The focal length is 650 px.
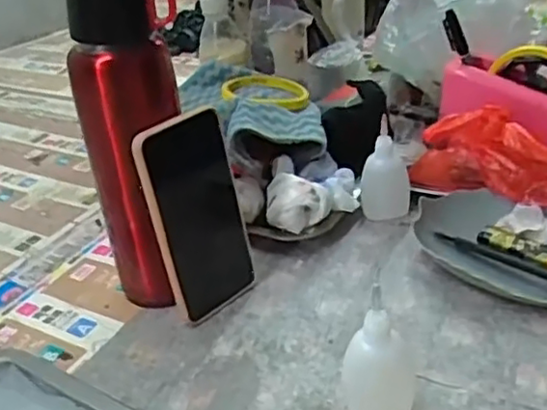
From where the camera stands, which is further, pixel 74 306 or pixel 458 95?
pixel 458 95

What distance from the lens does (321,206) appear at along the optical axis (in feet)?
1.895

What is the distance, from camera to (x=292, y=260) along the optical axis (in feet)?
1.897

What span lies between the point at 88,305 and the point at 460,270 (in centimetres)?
31.4

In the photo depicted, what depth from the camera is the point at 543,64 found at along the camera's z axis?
0.637 metres

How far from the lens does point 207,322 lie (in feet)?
1.701

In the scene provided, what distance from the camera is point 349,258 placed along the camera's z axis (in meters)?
0.576

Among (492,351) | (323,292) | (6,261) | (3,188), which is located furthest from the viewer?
(3,188)

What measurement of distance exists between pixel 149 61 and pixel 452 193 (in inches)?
11.86

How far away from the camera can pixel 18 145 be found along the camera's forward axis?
2.830 ft

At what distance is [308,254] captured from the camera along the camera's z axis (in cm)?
58.5

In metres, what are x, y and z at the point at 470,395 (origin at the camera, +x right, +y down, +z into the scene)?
(0.128, 0.124, 0.436)

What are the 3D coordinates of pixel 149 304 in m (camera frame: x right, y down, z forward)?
(-0.104, 0.083, 0.547)

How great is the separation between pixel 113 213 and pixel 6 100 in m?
0.605

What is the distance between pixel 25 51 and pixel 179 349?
923 millimetres

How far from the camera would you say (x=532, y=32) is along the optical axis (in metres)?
0.712

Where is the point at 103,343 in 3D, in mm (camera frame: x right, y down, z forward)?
(-135, 111, 520)

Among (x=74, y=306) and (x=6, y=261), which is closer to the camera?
(x=74, y=306)

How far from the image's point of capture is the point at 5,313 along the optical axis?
22.12 inches

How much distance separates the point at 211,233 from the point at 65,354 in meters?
0.229

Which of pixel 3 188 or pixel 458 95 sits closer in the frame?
pixel 458 95

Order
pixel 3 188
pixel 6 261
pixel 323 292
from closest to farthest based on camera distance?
pixel 323 292
pixel 6 261
pixel 3 188

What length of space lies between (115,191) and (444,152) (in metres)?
0.306
